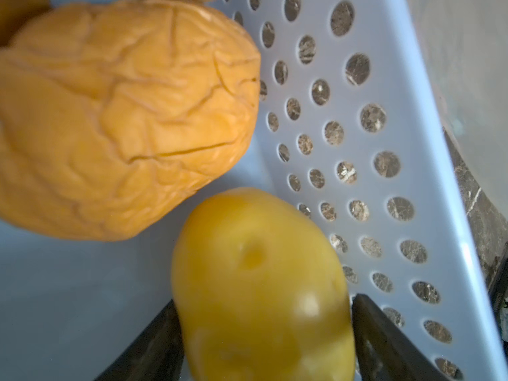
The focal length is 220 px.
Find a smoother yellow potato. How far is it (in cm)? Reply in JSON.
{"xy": [259, 288], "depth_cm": 6.7}
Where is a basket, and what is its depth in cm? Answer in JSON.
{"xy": [53, 302], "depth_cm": 7.6}
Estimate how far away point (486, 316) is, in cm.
7.0
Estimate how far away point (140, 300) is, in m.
0.09
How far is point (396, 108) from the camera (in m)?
0.07
